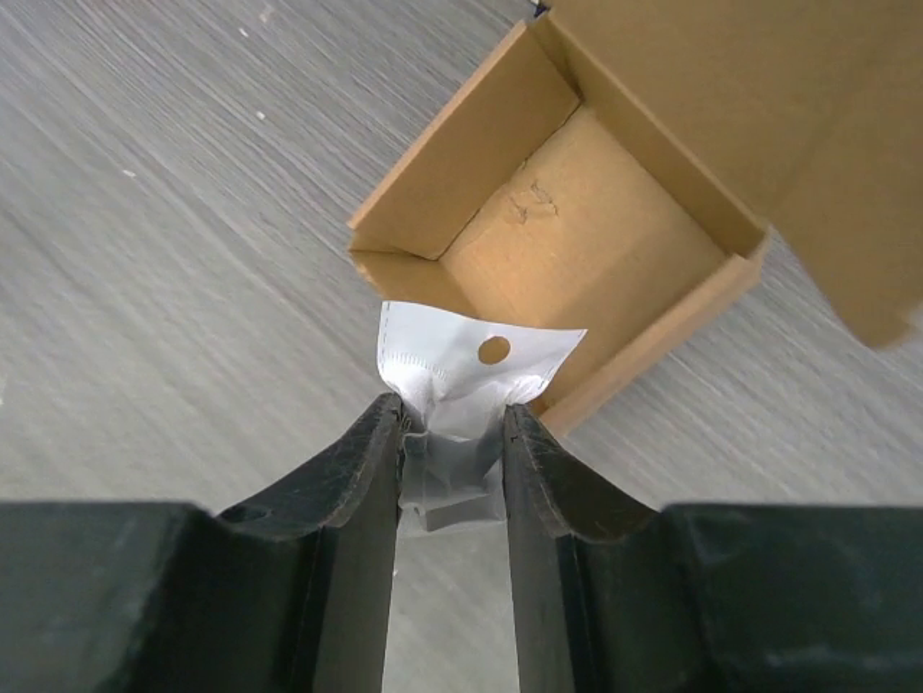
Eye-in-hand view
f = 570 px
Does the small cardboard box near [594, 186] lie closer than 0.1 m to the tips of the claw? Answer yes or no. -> No.
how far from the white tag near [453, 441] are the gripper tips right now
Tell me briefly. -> From the end effector fingertips to the white tag near [453, 441] it is 0.010 m.
